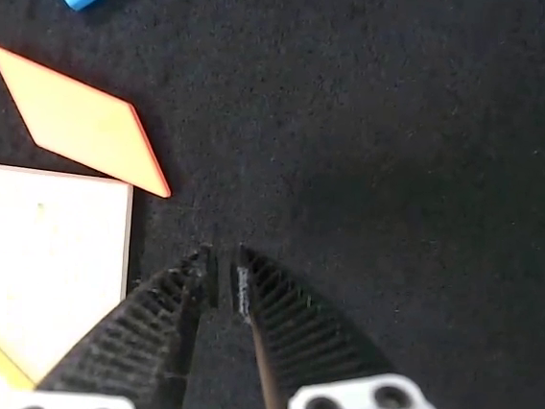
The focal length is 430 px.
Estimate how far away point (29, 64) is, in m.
0.151
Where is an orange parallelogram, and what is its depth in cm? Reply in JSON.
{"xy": [80, 121], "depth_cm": 15.6}
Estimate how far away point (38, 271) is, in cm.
16.7
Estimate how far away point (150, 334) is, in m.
0.095
